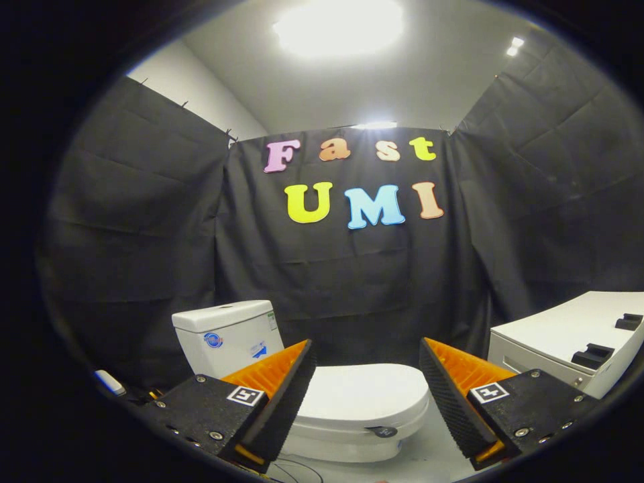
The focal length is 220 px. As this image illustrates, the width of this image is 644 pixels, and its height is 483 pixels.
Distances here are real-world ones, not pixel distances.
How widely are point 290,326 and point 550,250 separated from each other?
1.500 m

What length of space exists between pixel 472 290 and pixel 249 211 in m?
1.558

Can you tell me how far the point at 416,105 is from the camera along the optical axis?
6.795 ft

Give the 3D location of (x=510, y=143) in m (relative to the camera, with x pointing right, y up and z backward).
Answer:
(0.922, 0.609, -0.674)

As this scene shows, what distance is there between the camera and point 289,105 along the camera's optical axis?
94.97 inches

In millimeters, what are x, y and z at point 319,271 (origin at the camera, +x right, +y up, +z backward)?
(-18, -211, -1336)

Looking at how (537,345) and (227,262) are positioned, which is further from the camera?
(227,262)

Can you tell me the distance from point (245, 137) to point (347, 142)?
159.8 cm

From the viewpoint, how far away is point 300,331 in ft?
4.193

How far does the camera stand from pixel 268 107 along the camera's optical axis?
7.985ft

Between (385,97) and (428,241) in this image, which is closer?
(428,241)

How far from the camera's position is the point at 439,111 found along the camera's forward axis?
2036 millimetres

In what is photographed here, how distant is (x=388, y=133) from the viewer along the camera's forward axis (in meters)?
1.535

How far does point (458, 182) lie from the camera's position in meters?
1.253

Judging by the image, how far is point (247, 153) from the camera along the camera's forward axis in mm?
1539

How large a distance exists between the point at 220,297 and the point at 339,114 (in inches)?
112.93

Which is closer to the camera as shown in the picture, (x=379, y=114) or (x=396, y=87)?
(x=396, y=87)

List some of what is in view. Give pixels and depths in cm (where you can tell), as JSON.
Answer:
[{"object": "white cabinet", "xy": [566, 329]}, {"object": "white tank", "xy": [224, 331], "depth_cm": 48.1}]
